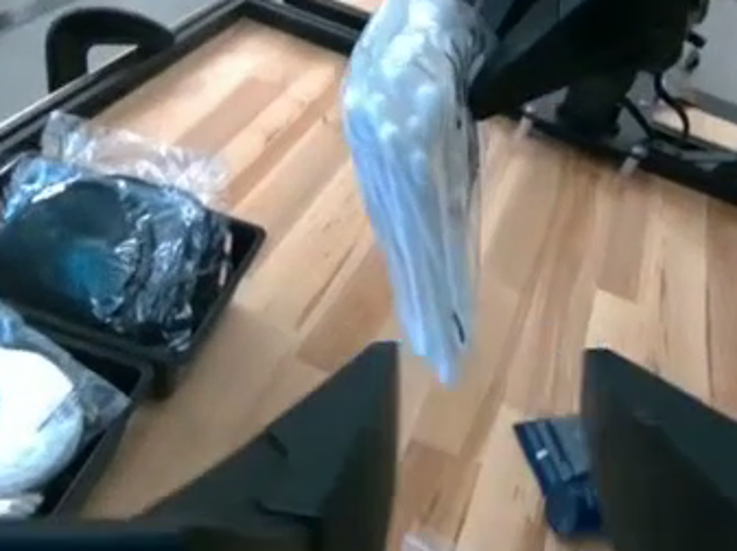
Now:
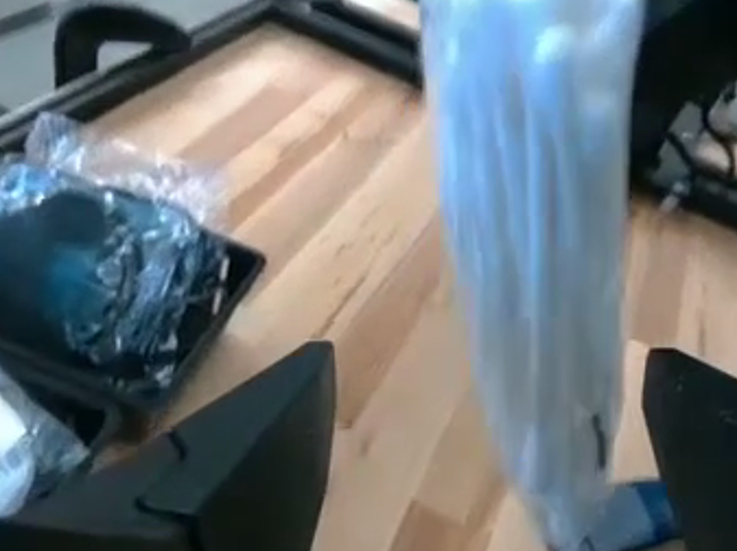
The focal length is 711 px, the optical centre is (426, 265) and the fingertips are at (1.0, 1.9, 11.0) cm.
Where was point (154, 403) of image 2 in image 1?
[179, 360]
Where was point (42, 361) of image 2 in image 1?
[78, 330]
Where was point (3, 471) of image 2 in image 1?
[57, 421]
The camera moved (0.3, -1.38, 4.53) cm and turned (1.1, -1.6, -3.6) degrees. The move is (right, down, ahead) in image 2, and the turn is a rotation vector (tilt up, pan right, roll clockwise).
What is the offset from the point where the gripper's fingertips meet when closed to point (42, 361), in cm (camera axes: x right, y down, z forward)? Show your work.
Same point in image 1: (78, 330)
Lens distortion: small
With the camera's turn undone = (78, 330) rotated by (-1.1, 1.6, 3.6) degrees = (98, 322)
Disparity in x = 98 - 42 = 56 px
Pixels from centre = 98 - 426 = -328 px
Depth = (focal length · move right - pixels from centre · move ahead) / disparity = (711 · 0.3 - (-328) · 4.53) / 56 = (213.3 - (-1485.84)) / 56 = 1699.14 / 56 = 30.3 cm
Right of the camera ≈ -16.5 cm
Down from the camera ≈ 4.1 cm
From the fingertips = (right, down, depth) - fingertips = (-16.5, 4.1, 30.3) - (1.0, 1.9, 11.0) = (-17.5, 2.2, 19.3) cm
Would closing now pinch that exact spot? no
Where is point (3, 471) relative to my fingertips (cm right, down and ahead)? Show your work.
Same point in image 1: (57, 421)
Lens distortion: small
With the camera's turn undone = (57, 421) rotated by (-1.1, 1.6, 3.6) degrees = (71, 410)
Disparity in x = 71 - 3 = 68 px
Pixels from centre = 71 - 426 = -355 px
Depth = (focal length · move right - pixels from centre · move ahead) / disparity = (711 · 0.3 - (-355) · 4.53) / 68 = (213.3 - (-1608.15)) / 68 = 1821.45 / 68 = 26.8 cm
Right of the camera ≈ -16.2 cm
Down from the camera ≈ 7.8 cm
From the fingertips = (right, down, depth) - fingertips = (-16.2, 7.8, 26.8) - (1.0, 1.9, 11.0) = (-17.2, 5.9, 15.8) cm
Would closing now pinch that exact spot? no
